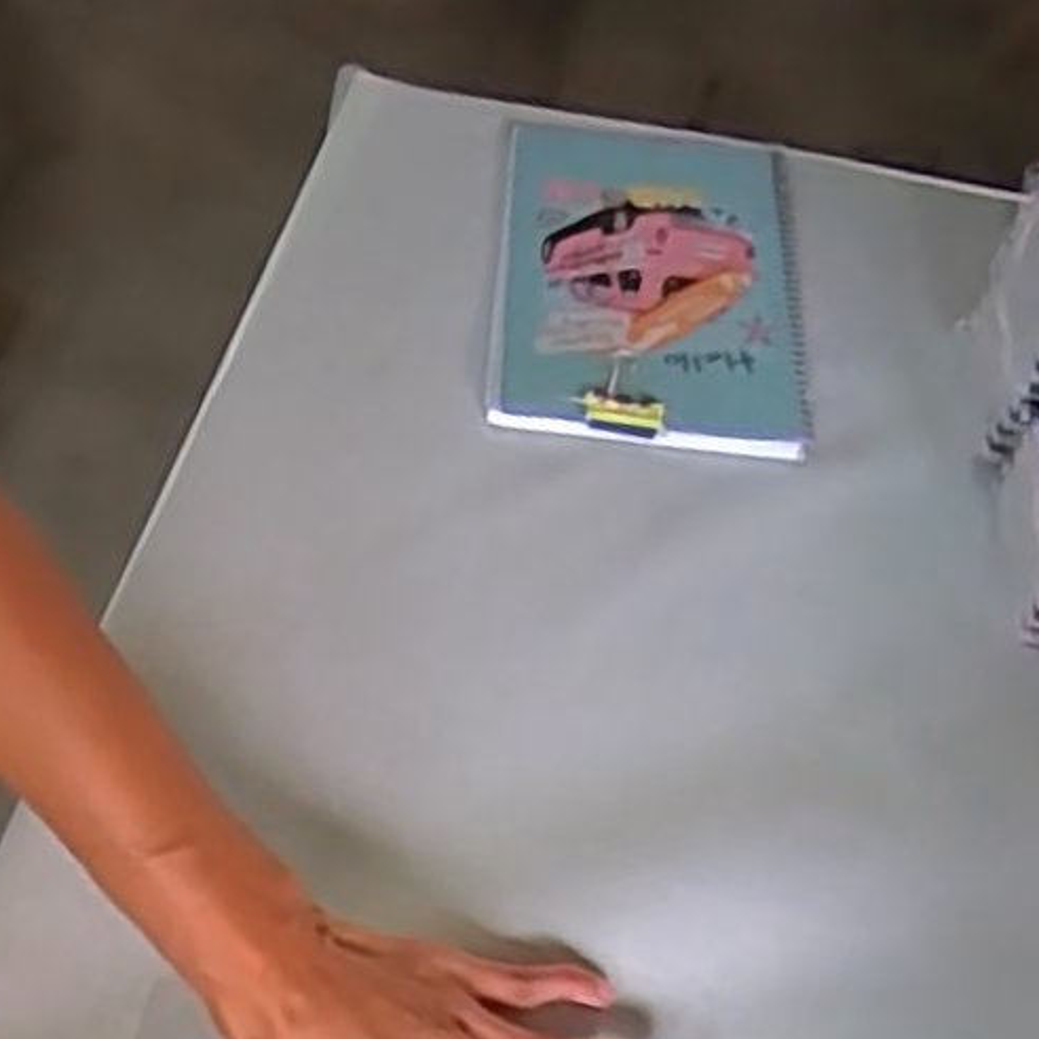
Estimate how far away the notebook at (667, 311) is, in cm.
71.3
